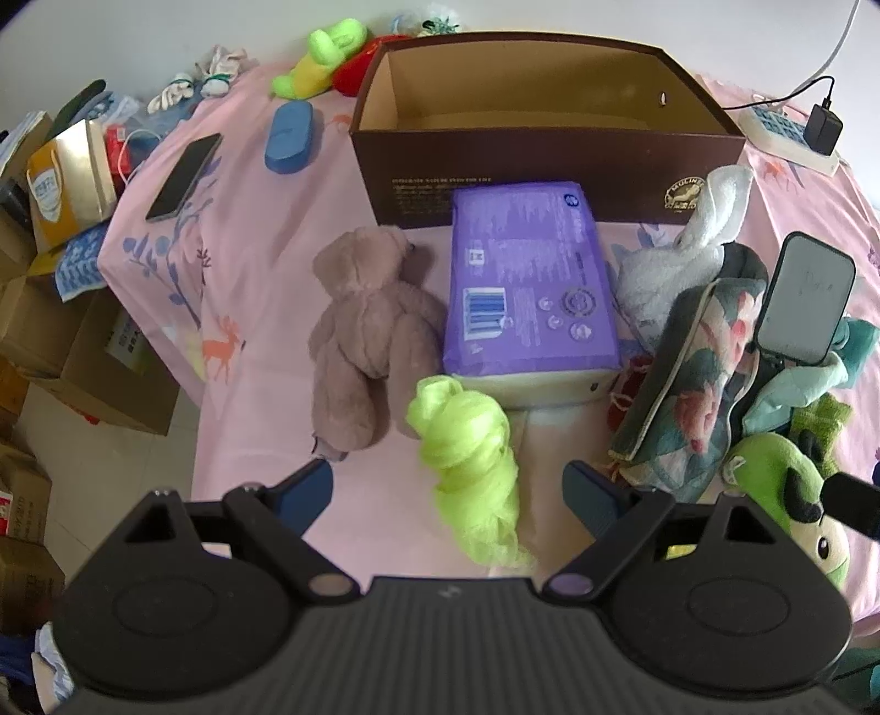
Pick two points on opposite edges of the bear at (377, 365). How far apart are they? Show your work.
True size ≈ 14.8 cm
Edges: (377, 226), (377, 443)
Size in the image = 443 − 226 = 217 px
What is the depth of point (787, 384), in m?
0.195
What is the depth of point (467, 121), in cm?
41.3
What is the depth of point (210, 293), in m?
0.373
